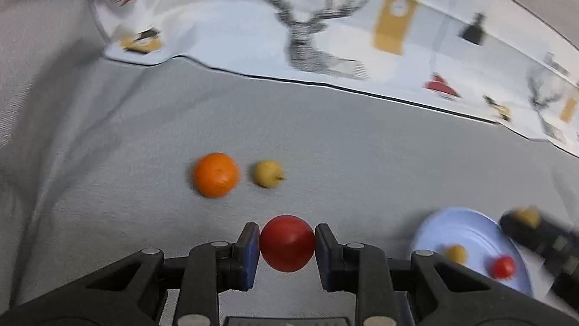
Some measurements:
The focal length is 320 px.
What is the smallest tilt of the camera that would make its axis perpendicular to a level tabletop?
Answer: Approximately 38°
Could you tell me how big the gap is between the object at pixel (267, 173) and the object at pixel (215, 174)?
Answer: Approximately 1.9 cm
